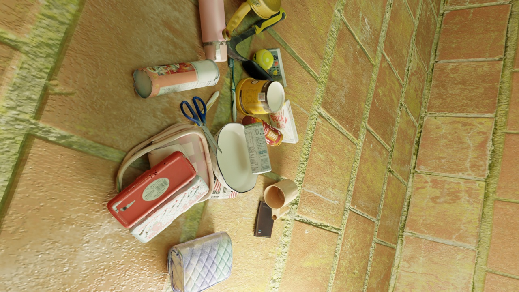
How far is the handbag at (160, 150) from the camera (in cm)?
89.3
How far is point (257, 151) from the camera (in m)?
1.063
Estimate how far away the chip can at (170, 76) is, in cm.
90.2
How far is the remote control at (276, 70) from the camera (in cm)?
122.4
